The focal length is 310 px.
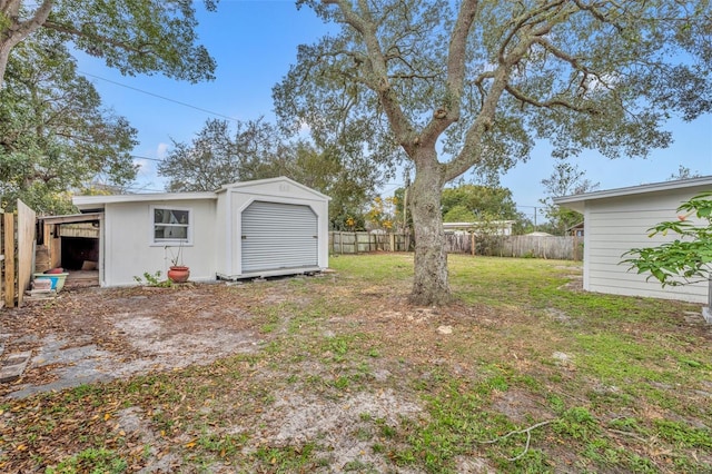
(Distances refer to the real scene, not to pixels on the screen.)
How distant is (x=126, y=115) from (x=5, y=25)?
26.4 feet

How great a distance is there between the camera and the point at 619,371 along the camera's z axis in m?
2.83

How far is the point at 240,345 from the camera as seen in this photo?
3453 mm

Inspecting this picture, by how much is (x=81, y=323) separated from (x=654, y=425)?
20.1ft

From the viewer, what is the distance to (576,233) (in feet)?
61.9

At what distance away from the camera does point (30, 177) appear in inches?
371

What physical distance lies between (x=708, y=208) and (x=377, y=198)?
17.8 m

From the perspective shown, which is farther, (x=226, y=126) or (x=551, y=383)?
(x=226, y=126)

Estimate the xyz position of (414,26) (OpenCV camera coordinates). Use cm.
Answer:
(134, -483, 705)

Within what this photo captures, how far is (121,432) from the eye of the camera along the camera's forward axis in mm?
1899

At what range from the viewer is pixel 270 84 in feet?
25.8

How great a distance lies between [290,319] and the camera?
446 cm

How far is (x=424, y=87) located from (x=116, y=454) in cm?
844

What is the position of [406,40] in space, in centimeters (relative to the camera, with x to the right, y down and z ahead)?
(120, -464, 727)

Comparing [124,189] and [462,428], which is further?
[124,189]

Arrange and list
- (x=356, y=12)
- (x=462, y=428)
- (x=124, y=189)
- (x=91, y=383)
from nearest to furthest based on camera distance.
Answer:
(x=462, y=428) < (x=91, y=383) < (x=356, y=12) < (x=124, y=189)

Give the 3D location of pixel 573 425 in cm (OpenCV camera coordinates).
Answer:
(143, 124, 202)

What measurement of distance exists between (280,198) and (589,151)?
8135 millimetres

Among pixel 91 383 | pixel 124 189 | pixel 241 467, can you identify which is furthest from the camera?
pixel 124 189

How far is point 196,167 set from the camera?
1762 centimetres

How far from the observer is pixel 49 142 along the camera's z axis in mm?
9188

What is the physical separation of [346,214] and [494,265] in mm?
10338
